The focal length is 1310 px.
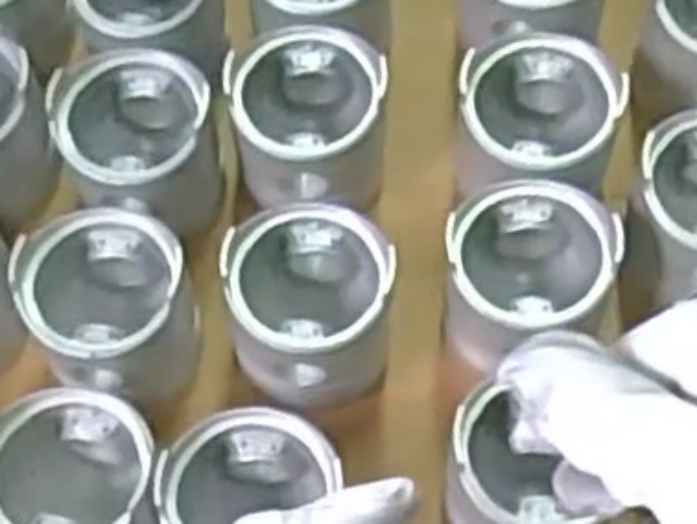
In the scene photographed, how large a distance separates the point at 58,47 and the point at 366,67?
20.0cm

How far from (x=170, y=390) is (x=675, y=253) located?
277 millimetres

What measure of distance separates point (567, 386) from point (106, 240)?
0.409m

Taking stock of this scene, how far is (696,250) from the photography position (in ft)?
2.196

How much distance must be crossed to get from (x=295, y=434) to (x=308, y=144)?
0.164 meters

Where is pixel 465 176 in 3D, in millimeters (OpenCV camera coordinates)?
(68, -50, 771)

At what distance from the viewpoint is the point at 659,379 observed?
1.050 feet

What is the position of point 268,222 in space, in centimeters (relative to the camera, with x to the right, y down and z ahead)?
(-4.1, -2.0, 67.7)

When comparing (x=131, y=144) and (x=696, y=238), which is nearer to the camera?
(x=696, y=238)

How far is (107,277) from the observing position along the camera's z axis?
704 millimetres

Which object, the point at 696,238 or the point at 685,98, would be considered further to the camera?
the point at 685,98

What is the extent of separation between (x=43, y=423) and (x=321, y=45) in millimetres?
253

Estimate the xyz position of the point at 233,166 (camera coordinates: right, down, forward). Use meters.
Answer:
(-0.068, -0.056, 0.770)

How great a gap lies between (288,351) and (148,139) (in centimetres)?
17.3

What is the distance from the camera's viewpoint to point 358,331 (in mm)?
658

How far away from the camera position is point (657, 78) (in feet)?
2.492

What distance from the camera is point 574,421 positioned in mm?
313

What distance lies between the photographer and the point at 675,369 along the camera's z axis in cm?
31.9

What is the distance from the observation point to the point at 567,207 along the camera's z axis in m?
0.677

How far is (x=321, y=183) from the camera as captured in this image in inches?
28.30

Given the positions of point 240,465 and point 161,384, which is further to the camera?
point 161,384
